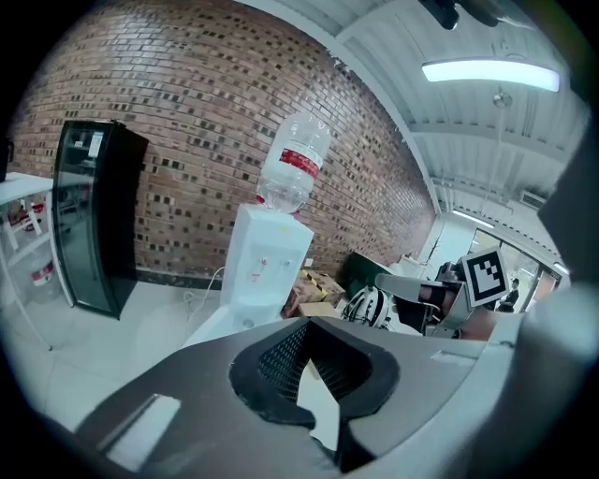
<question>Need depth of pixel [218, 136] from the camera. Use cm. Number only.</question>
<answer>69.9</answer>
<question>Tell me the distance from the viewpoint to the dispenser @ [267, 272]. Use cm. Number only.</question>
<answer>58.9</answer>
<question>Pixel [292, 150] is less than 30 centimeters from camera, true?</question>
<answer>no</answer>
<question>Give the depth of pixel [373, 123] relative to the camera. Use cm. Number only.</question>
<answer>116.6</answer>
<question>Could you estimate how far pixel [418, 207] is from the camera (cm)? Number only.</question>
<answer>243.8</answer>
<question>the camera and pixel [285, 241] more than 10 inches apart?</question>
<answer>yes</answer>
